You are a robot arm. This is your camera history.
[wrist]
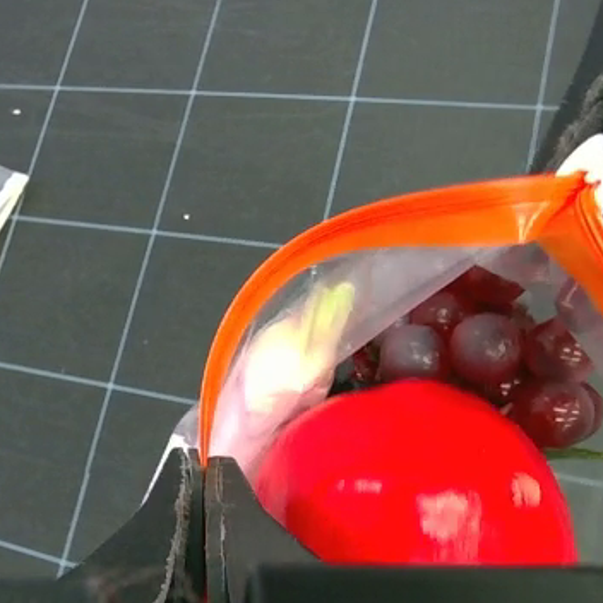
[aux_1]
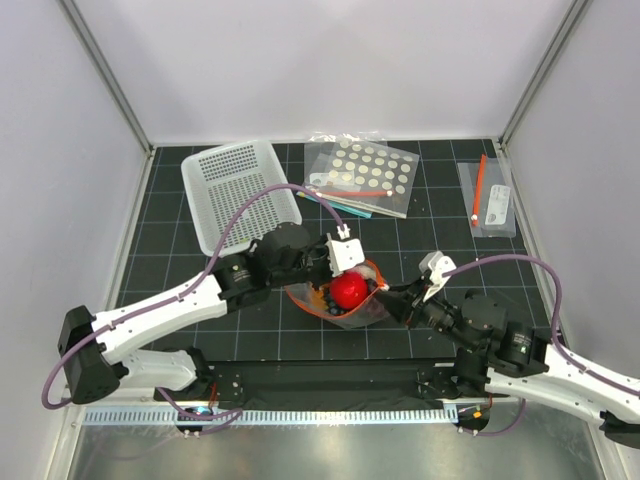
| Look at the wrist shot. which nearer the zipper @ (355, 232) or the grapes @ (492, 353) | The zipper. |
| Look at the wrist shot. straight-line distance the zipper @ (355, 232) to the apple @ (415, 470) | 5cm. |
